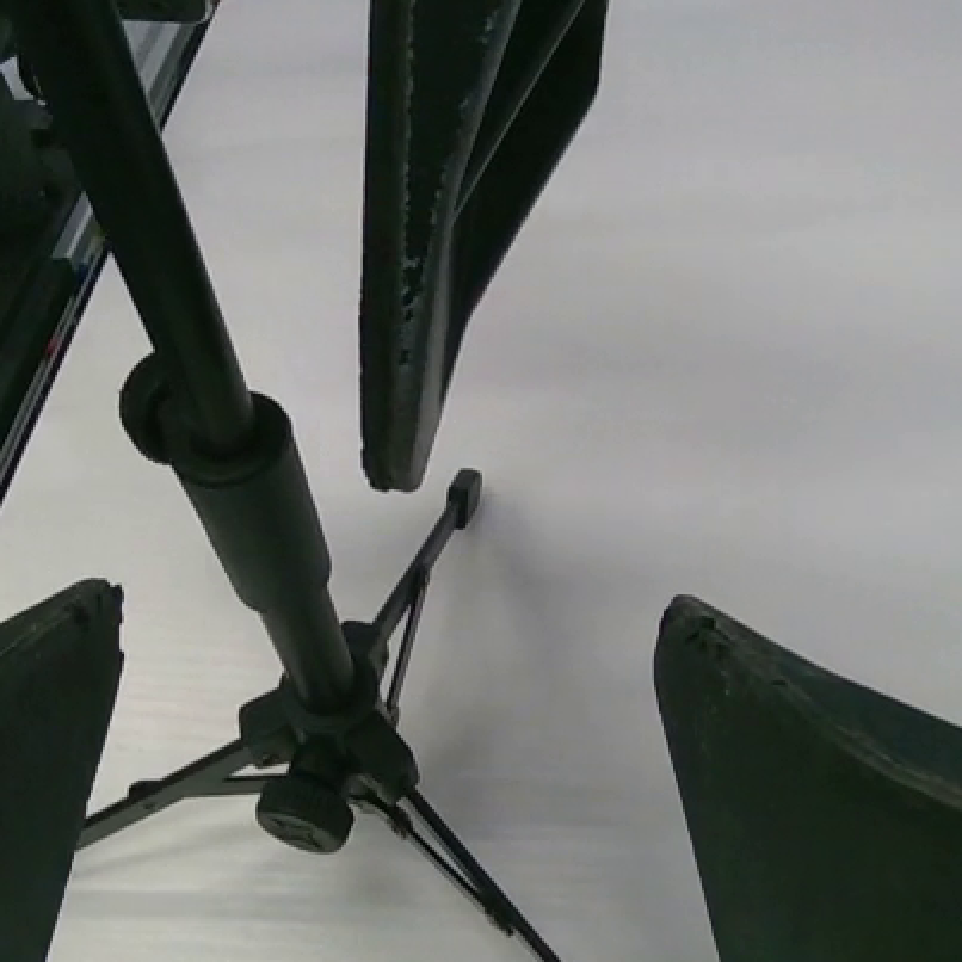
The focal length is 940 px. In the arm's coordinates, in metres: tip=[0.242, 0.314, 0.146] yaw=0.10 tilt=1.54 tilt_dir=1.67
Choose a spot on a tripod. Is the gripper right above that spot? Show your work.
Tripod: at (325, 724)
Where the gripper would land: (429, 861)
Offset right in the image ≈ -0.019 m
Offset up in the image ≈ 0.012 m
Image right, in the arm's axes = (cos(yaw), sin(yaw)) = (cos(0.10), sin(0.10)) = (0.995, 0.100)
Image up, in the arm's axes = (-sin(yaw), cos(yaw)) = (-0.100, 0.995)
Move = offset right × image right + offset up × image up = -0.019 × (0.995, 0.100) + 0.012 × (-0.100, 0.995) = (-0.020, 0.010) m
Goal = tip + move = (0.242, 0.314) + (-0.020, 0.010) = (0.222, 0.324) m
Length of the move = √((-0.020)² + 0.010²) = 0.022 m
Lined up (within 0.02 m)? 0.022 ≥ 0.02, so no
